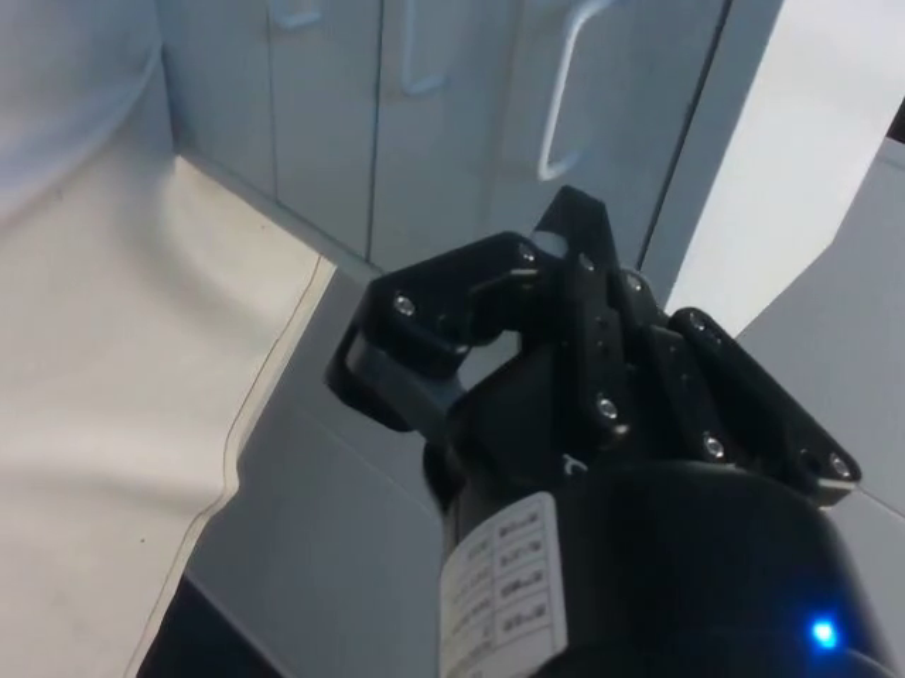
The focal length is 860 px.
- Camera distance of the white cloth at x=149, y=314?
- 61.1 cm.
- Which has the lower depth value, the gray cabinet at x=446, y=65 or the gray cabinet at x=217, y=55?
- The gray cabinet at x=446, y=65.
